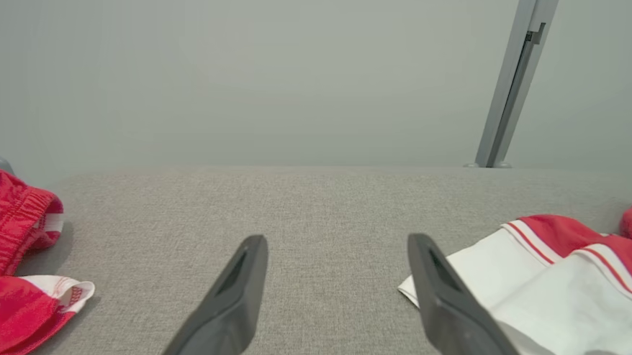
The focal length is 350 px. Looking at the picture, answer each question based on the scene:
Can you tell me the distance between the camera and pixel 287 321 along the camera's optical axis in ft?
0.686

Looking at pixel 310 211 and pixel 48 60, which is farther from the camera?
pixel 48 60

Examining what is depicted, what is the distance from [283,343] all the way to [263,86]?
0.531m

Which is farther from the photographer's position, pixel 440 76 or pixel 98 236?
pixel 440 76

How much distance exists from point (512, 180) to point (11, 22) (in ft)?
2.589

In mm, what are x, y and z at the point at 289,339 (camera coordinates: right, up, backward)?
(-15, -94, -198)

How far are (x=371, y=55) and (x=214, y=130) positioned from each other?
31.8cm

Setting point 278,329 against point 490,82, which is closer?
point 278,329

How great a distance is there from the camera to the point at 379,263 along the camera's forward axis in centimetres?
25.2

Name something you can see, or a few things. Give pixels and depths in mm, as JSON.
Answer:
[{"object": "white sleeve", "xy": [554, 303], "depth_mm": 178}]

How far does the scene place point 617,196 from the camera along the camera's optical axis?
345 mm

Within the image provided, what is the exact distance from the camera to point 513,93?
0.659 m

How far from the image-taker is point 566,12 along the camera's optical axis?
58.7cm

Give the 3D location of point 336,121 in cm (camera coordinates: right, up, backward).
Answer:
(4.0, 10.5, -68.4)

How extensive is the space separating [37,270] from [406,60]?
1.905 ft

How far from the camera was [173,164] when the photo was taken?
728mm

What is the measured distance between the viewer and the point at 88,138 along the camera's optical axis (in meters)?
0.710

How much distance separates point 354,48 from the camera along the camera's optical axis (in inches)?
24.50
